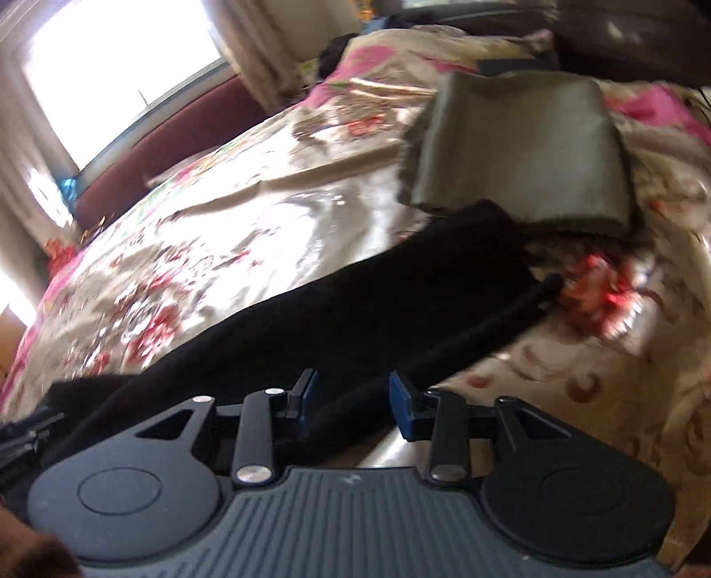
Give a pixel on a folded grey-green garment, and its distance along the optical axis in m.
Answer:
[521,151], 0.217 m

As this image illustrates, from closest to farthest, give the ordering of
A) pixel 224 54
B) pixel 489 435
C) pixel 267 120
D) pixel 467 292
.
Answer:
1. pixel 489 435
2. pixel 467 292
3. pixel 267 120
4. pixel 224 54

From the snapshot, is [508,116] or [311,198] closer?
[508,116]

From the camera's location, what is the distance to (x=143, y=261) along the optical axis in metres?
0.595

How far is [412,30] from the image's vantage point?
70.7 cm

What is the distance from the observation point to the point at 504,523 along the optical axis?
0.039m

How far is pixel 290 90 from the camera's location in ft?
6.142

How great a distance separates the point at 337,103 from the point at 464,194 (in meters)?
0.661

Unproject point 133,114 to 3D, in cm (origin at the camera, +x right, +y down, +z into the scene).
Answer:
(-157.2, -135.4, 177.3)

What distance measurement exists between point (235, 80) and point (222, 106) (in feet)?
0.670

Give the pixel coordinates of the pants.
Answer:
[356,311]

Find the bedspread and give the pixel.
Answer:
[222, 231]

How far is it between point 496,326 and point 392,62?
2.455 ft

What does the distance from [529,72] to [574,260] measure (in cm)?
21.8

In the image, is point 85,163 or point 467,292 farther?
point 85,163

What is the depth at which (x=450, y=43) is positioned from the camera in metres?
0.572

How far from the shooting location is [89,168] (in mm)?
1762

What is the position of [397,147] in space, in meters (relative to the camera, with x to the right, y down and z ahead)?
(0.071, -0.214, 0.433)

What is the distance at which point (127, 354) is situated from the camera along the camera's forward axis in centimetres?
36.9

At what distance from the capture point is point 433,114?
266mm
